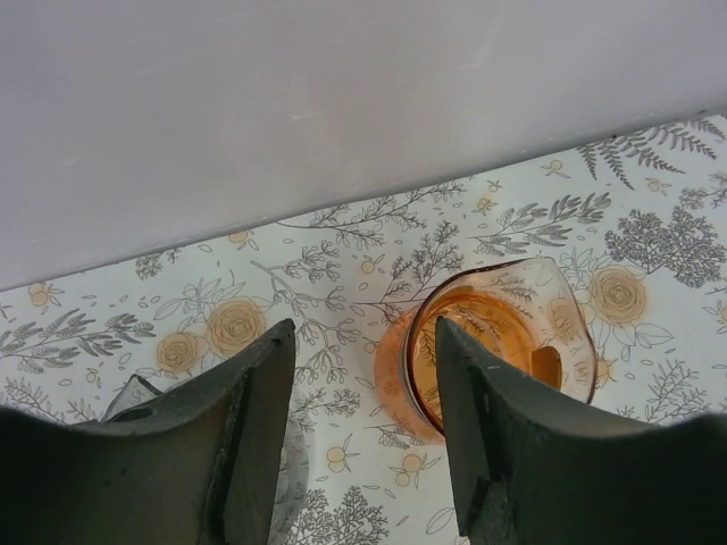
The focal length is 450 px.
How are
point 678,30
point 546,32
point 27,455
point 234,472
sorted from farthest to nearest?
point 678,30 → point 546,32 → point 234,472 → point 27,455

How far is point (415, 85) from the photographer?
0.737 ft

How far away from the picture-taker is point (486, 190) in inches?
12.71

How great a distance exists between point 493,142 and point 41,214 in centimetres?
27.9

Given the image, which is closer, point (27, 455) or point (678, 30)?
point (27, 455)

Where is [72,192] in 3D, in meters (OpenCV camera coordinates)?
(-0.154, -0.042, 0.228)

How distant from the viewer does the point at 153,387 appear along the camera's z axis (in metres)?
0.283

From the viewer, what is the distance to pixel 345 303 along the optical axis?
0.300m

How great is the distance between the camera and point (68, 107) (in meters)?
0.174

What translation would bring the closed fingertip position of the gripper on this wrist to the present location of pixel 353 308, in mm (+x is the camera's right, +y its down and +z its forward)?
(-9, 4, 151)

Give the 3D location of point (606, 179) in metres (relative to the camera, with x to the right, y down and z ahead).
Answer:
(0.174, -0.069, 0.326)

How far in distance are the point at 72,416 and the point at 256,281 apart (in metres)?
0.143

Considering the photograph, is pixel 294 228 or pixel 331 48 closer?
pixel 331 48

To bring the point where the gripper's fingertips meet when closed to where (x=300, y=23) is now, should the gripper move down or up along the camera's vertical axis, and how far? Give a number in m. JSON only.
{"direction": "up", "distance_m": 0.115}

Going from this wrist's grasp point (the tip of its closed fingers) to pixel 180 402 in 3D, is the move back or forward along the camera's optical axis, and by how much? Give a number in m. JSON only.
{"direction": "back", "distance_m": 0.069}

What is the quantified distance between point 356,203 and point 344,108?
0.325ft

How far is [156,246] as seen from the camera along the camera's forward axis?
1.013 feet

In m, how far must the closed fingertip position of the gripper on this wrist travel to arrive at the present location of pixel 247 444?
0.066

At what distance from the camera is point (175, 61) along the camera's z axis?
0.552ft

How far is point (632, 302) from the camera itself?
304mm

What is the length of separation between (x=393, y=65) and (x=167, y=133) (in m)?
0.110

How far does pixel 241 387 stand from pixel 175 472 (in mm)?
33

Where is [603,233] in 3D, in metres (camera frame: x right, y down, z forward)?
(0.167, -0.029, 0.316)

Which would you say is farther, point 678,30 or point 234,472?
point 678,30

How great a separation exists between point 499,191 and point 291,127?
0.539 ft

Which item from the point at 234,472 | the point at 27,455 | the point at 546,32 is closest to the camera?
the point at 27,455

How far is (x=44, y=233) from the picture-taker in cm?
25.7
